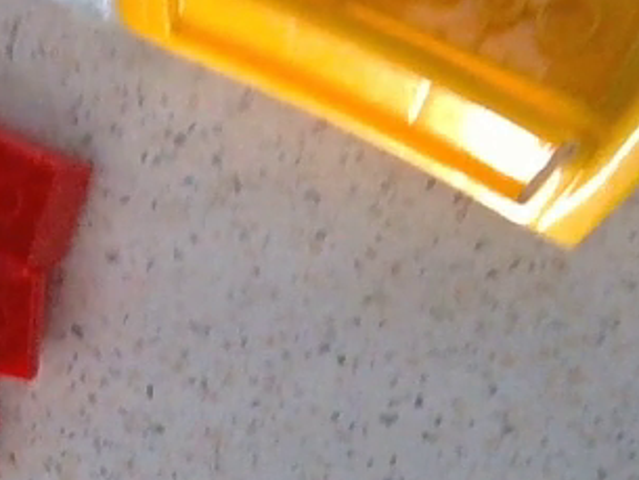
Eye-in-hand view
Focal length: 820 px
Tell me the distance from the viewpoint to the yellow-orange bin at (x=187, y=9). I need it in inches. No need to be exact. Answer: Around 7 in.
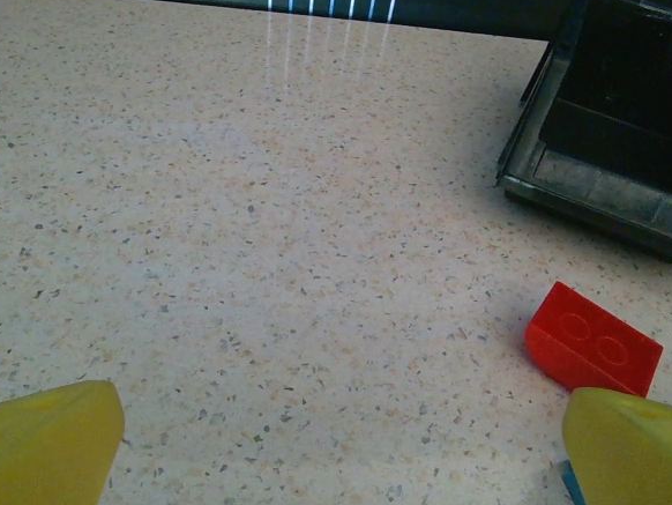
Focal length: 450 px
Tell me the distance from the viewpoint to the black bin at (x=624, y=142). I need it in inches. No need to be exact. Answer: Around 12 in.
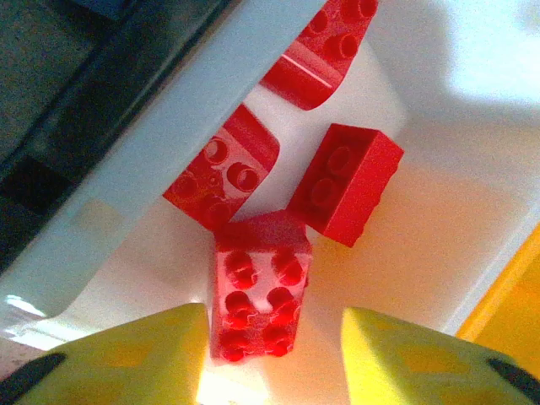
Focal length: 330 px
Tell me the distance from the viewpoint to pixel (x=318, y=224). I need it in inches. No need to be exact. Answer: Around 5 in.
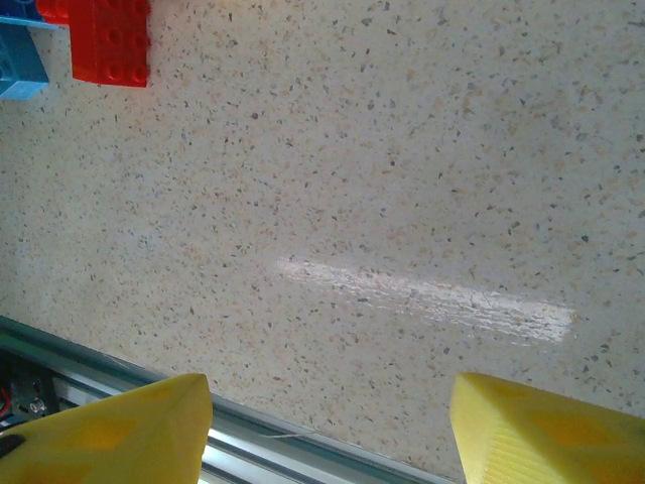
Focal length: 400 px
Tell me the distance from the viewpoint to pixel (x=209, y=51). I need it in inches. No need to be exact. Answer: Around 8 in.
